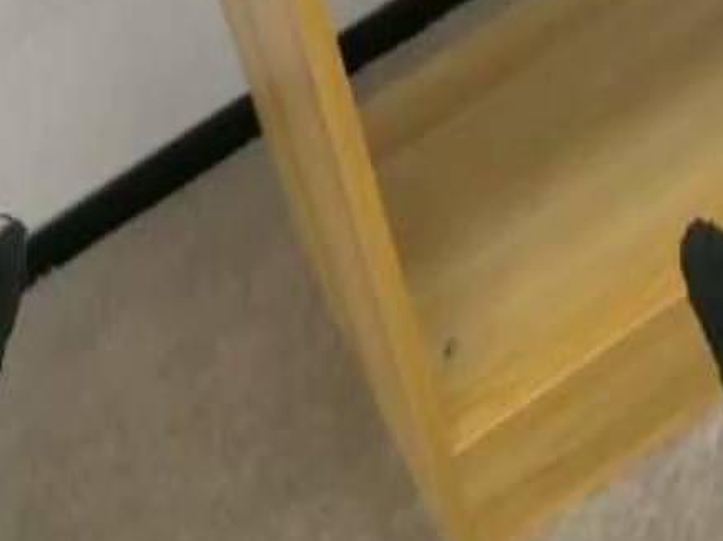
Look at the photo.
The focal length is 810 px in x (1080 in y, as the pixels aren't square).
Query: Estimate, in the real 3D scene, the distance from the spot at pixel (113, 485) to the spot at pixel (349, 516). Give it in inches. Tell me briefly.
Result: Roughly 10.2 inches in a straight line.
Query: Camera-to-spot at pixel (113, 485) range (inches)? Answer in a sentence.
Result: It's 30.4 inches away.
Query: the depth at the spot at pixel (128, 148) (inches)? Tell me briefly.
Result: Maybe 41.4 inches.
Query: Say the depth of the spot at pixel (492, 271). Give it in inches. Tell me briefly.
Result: 24.9 inches from the camera.
